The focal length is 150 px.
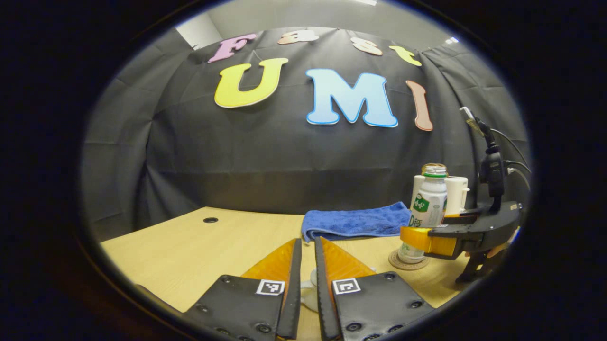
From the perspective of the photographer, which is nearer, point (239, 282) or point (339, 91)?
point (239, 282)

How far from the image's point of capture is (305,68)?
0.555 metres

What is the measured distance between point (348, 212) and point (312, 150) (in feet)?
0.967

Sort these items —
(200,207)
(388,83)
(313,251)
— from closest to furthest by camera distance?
(313,251), (388,83), (200,207)

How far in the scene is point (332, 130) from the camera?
568 mm

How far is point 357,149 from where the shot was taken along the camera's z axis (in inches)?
22.35

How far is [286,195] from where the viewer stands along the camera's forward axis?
604mm

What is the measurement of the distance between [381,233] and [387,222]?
4.2 centimetres

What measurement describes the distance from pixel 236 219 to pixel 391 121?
2.558 feet

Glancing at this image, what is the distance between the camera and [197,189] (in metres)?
0.604

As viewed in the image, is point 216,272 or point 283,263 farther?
point 216,272

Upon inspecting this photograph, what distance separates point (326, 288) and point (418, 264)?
0.901ft

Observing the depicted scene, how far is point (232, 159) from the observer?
579mm

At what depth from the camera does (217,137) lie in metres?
0.563

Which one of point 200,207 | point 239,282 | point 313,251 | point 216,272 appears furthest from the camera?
point 200,207

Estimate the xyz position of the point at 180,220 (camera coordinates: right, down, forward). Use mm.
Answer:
(-491, 204, 415)

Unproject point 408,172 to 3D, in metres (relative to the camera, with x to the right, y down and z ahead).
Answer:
(0.437, -0.007, 0.560)

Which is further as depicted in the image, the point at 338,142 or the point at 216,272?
the point at 338,142

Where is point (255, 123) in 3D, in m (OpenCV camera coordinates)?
(-0.207, -0.233, 0.568)

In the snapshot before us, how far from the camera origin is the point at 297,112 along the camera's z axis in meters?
0.570

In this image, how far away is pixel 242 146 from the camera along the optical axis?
57.5 centimetres

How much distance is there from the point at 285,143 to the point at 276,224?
0.343m

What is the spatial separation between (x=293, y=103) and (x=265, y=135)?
0.188 meters
